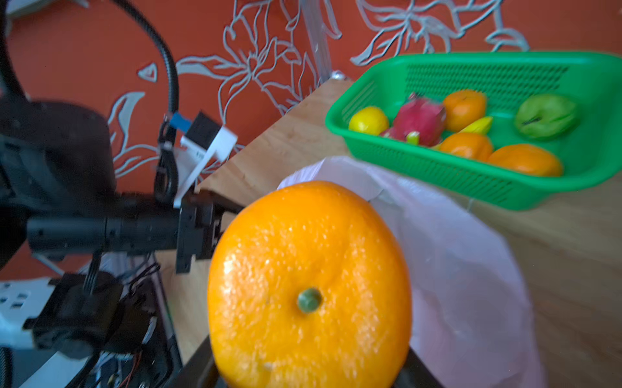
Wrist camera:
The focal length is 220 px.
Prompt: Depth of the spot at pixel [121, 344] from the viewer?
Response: 322 millimetres

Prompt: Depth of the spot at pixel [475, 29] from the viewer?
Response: 428 millimetres

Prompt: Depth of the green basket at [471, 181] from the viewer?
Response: 300 millimetres

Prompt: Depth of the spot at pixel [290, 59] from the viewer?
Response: 698 millimetres

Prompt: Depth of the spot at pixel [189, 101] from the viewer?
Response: 562 millimetres

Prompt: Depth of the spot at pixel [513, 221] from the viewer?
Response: 299 millimetres

